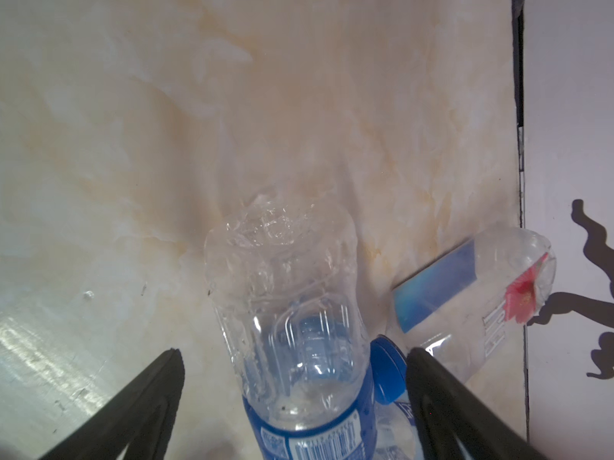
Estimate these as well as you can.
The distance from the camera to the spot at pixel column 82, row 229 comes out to 3.9 inches.
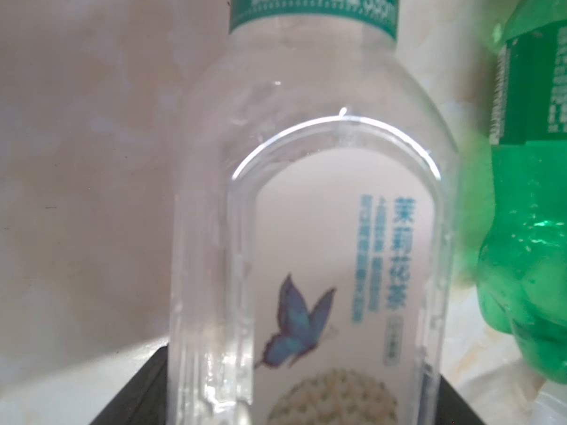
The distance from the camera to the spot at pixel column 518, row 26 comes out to 3.8 inches.
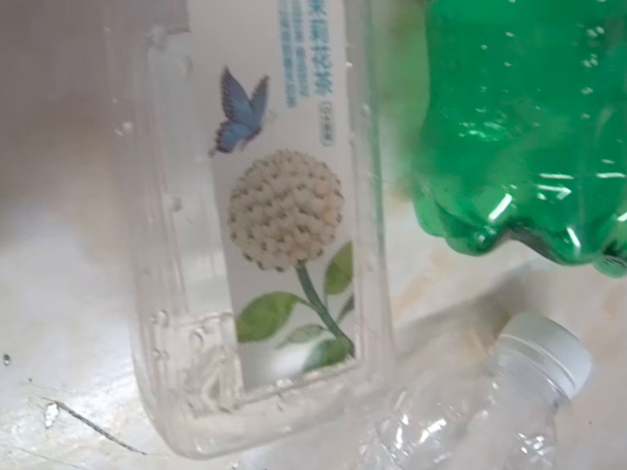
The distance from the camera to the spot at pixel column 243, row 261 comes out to 4.0 inches.
